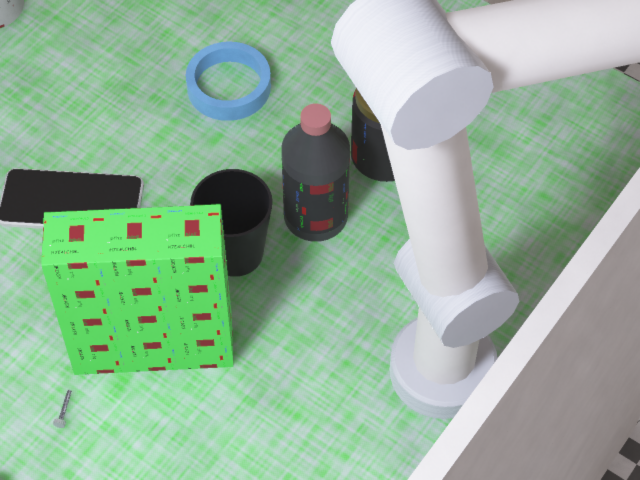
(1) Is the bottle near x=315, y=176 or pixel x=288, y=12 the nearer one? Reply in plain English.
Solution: The closer one is the bottle near x=315, y=176.
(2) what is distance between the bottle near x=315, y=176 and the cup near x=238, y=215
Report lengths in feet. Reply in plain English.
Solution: About 0.4 feet.
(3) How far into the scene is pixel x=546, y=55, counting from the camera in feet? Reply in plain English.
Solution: About 3.4 feet.
